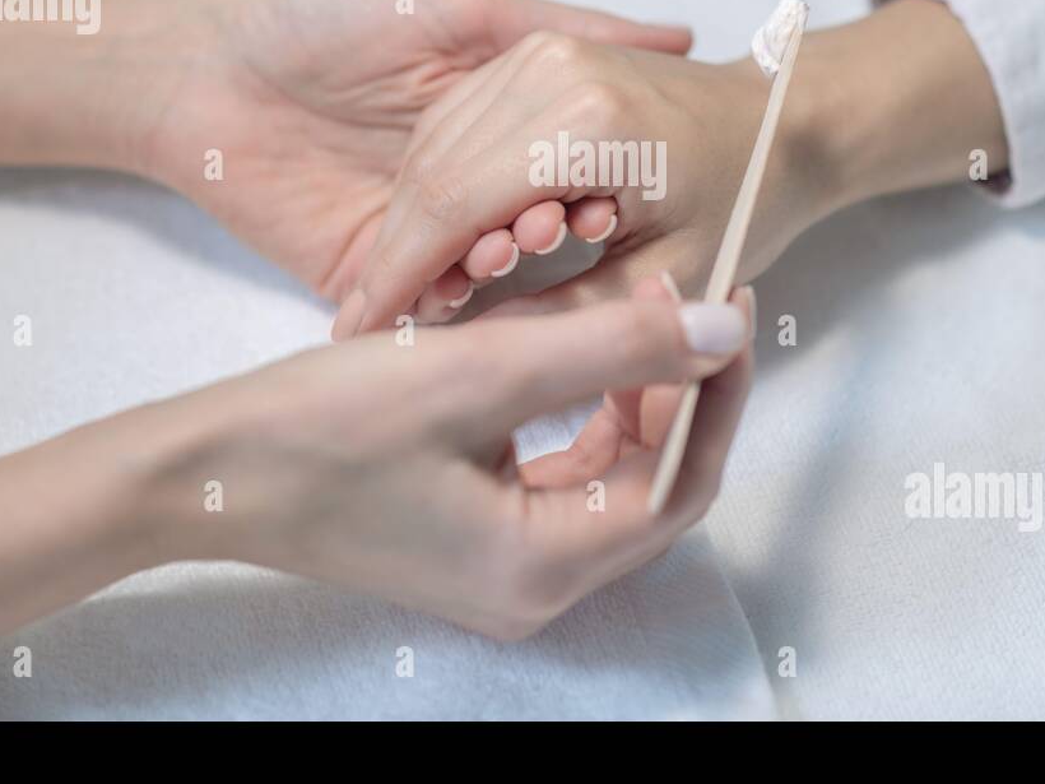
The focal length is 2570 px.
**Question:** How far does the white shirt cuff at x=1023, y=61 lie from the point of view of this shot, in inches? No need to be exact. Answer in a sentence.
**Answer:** The distance from the camera to the white shirt cuff at x=1023, y=61 is 29 inches.

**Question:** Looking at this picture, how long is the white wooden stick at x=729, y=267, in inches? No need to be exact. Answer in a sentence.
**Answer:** At full length, the white wooden stick at x=729, y=267 measures close to 5 inches.

